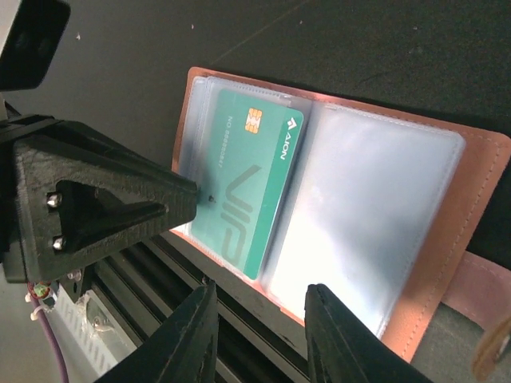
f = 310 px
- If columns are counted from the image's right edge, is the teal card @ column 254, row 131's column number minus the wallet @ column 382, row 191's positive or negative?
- positive
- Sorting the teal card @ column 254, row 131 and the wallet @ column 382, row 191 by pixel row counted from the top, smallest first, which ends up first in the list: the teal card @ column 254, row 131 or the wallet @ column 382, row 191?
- the teal card
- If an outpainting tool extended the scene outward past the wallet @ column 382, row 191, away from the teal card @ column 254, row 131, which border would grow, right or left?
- right
